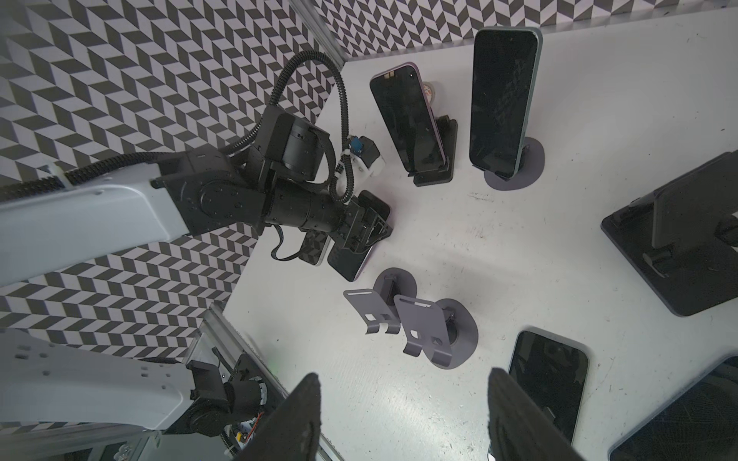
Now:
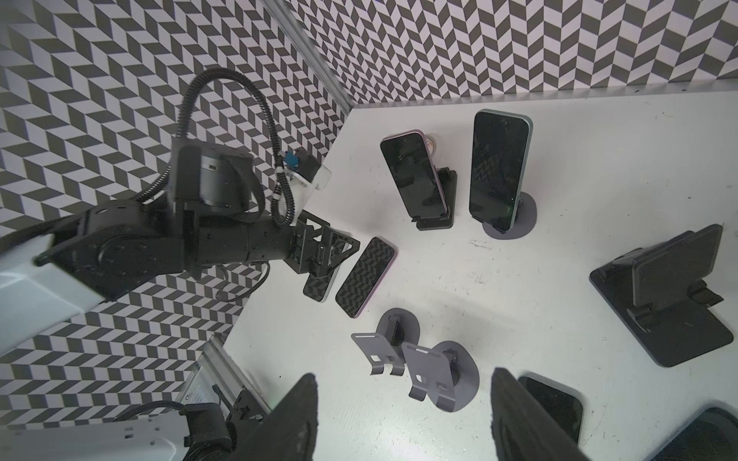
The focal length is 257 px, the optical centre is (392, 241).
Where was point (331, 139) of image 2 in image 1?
[325, 99]
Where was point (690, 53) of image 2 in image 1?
out of view
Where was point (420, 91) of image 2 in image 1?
[418, 36]
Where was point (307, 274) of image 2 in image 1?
[302, 239]
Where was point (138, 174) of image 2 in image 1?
[117, 132]
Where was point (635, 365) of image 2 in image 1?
[648, 316]
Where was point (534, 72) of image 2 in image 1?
out of view
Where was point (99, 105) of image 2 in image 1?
[62, 52]
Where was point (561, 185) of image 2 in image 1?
[573, 127]
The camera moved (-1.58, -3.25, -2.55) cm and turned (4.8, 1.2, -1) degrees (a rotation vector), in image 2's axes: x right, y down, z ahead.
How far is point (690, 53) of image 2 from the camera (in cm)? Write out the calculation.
In image 1: out of view, so can't triangulate
Depth: about 34.5 cm
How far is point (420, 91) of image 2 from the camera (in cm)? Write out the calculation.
In image 1: (418, 36)
Lens distortion: small, but non-square pixels can throw off triangulation
Depth: about 61.8 cm
